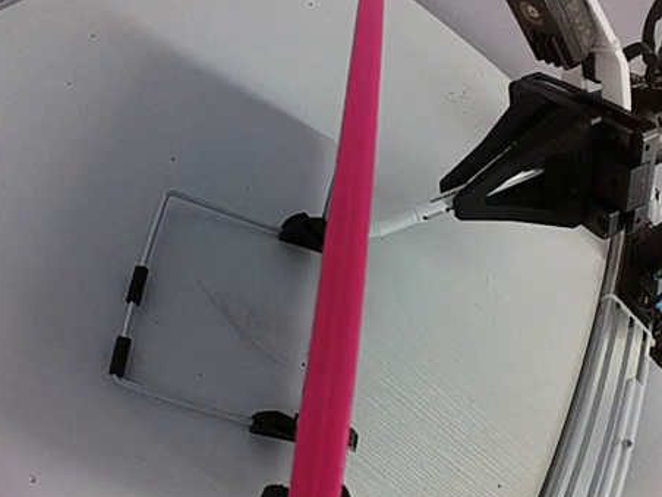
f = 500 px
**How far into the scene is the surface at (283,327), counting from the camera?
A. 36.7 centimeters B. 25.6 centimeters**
A

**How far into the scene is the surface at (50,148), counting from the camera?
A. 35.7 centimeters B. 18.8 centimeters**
A

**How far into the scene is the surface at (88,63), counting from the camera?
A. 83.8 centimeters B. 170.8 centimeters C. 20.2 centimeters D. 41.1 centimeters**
D

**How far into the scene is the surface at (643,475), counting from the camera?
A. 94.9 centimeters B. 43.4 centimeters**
B

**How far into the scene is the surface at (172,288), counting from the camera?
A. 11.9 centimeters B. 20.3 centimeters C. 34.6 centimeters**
C

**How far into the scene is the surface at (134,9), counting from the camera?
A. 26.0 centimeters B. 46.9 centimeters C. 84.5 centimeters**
B

